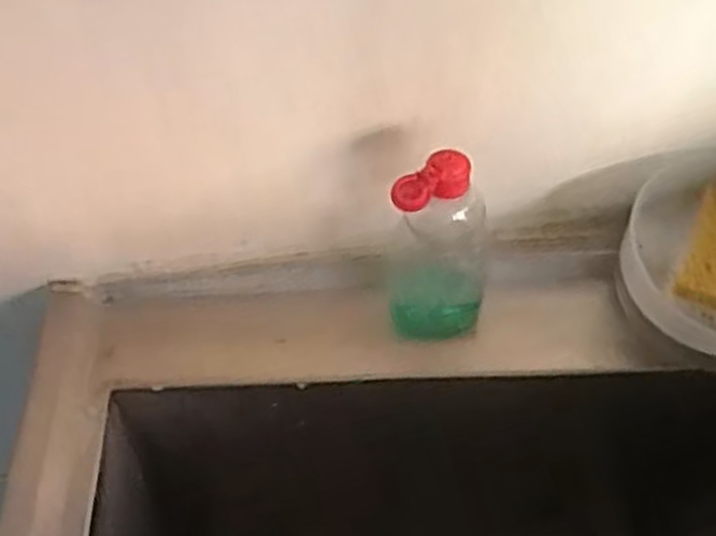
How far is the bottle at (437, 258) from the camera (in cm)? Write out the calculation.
Edge pixels: (438, 150), (435, 342)
Actual size ≈ 12.9 cm
Size in the image = √((438 − 435)² + (342 − 150)²) = 192 px
Focal length ≈ 830 px
Depth = focal length × actual size / size in the image = 830 × 12.9 / 192 = 55.8 cm
